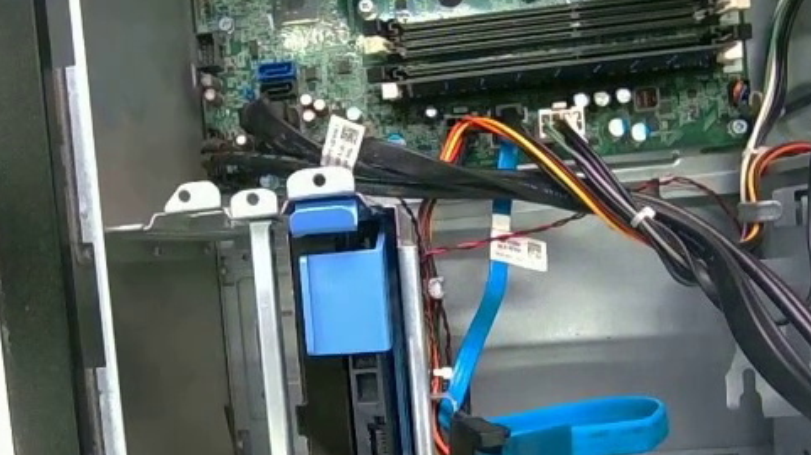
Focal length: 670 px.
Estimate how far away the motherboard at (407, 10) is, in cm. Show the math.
Actual size ≈ 24.1 cm
Opposite edges: (196, 10), (744, 10)
Apparent size = 744 − 196 = 548 px
Depth = focal length × actual size / apparent size = 670 × 24.1 / 548 = 29.5 cm
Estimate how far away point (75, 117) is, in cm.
16.8
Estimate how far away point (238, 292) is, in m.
0.332
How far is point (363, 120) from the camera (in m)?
0.308
